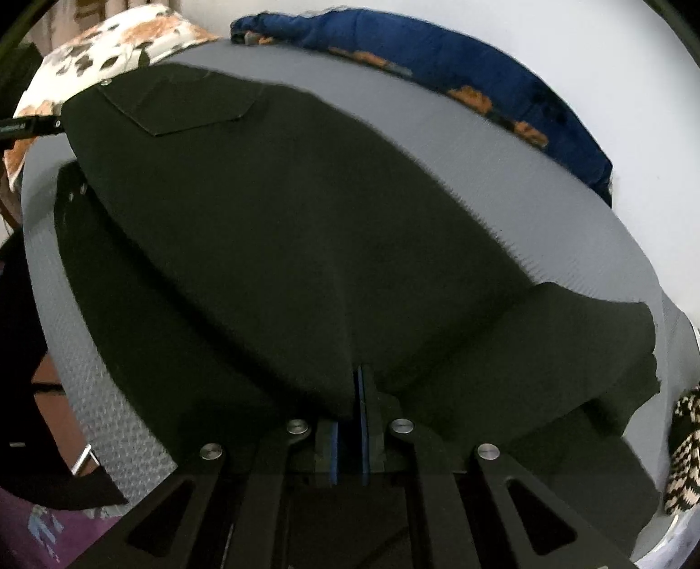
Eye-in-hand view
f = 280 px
camera depth of the spot at <392, 344> = 124 mm
3D distance between the spot at <529, 134> and the spot at <494, 216> = 236 mm
viewer distance to the spot at <441, 384> = 110 mm
the spot at <487, 377> / the spot at <392, 344> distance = 47 mm
true distance the spot at <441, 384> to the spot at <587, 274> = 224 mm
depth of the spot at <487, 377> = 109 mm
